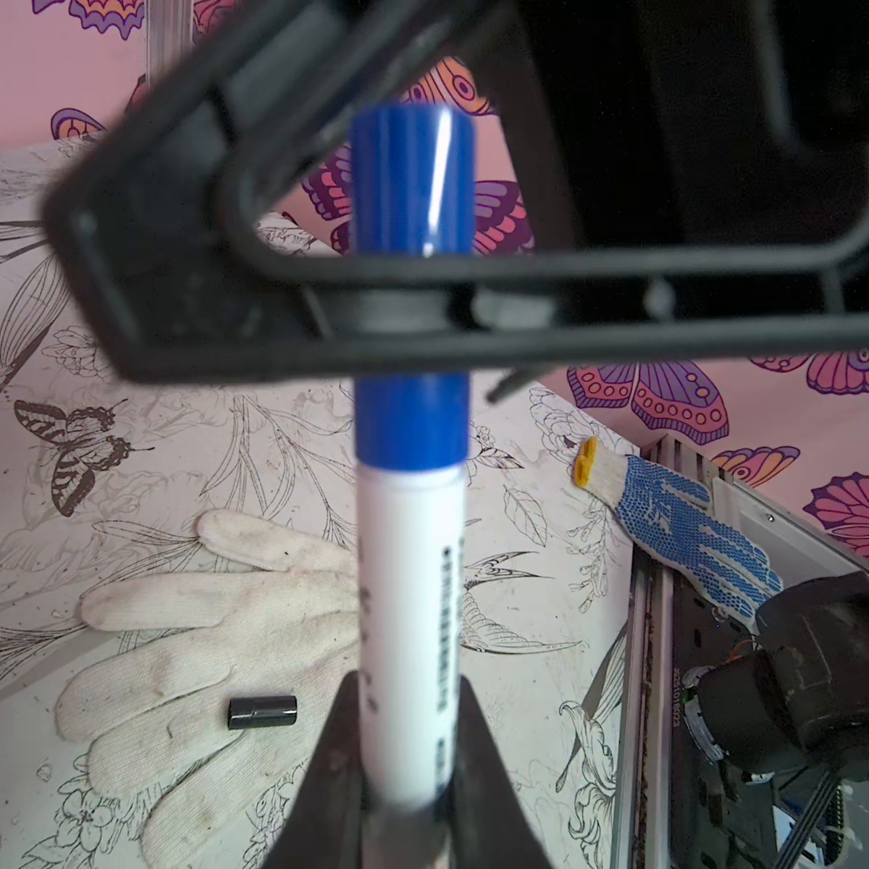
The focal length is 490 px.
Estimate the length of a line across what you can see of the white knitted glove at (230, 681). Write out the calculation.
Real size ≈ 12.3 cm
Opposite edges: (154, 575), (291, 766)
Size in the image = √((291 - 154)² + (766 - 575)²) = 235 px
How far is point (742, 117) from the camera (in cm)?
4.7
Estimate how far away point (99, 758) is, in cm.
22.9
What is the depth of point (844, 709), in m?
0.253
